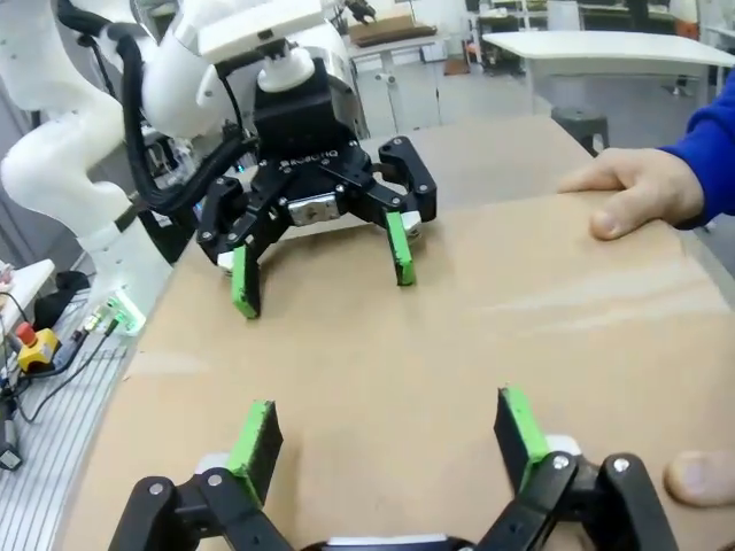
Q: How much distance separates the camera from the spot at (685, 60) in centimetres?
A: 101.7
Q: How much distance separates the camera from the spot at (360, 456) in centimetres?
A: 15.6
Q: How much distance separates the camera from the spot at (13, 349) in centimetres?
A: 63.1
